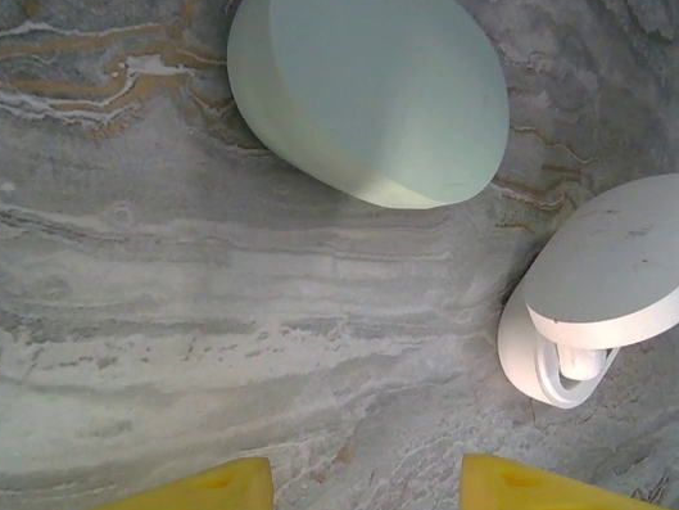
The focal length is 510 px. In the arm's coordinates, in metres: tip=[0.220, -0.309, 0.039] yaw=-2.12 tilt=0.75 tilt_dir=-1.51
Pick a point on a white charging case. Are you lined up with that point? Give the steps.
White charging case: pixel (633, 261)
Going straight down, the gripper lands at: (297, 446)
Error right in the picture ≈ 0.063 m
Error up in the picture ≈ 0.041 m
Picture right, in the arm's axes = (cos(yaw), sin(yaw)) = (cos(-2.12), sin(-2.12)) = (-0.522, -0.853)
Picture up, in the arm's axes = (-sin(yaw), cos(yaw)) = (0.853, -0.522)
Move = error right × picture right + error up × picture up = 0.063 × (-0.522, -0.853) + 0.041 × (0.853, -0.522) = (0.002, -0.075) m
Goal = tip + move = (0.220, -0.309) + (0.002, -0.075) = (0.222, -0.384) m
Distance to move = √(0.002² + (-0.075)²) = 0.075 m
Lined up (within 0.02 m)? 0.075 ≥ 0.02, so no
